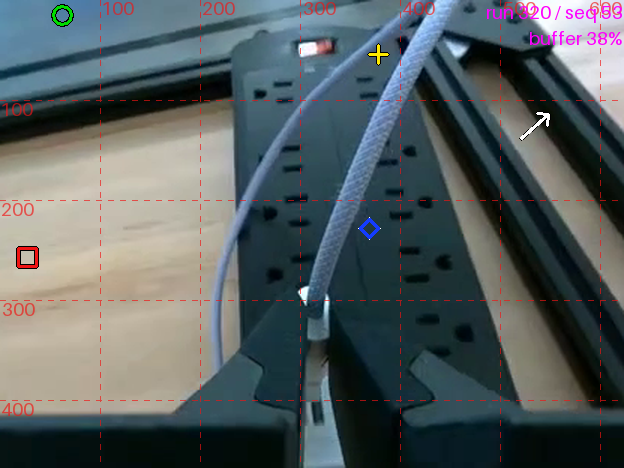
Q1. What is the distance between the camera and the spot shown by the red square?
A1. 25.4 cm

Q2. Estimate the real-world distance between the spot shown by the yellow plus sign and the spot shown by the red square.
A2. 22.2 cm

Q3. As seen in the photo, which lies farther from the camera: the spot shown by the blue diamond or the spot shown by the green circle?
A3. the spot shown by the green circle

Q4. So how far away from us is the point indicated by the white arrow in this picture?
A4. 26.9 cm

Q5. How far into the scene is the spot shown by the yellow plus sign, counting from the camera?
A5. 26.9 cm

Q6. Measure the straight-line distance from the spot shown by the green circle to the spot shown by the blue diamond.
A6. 236.9 cm

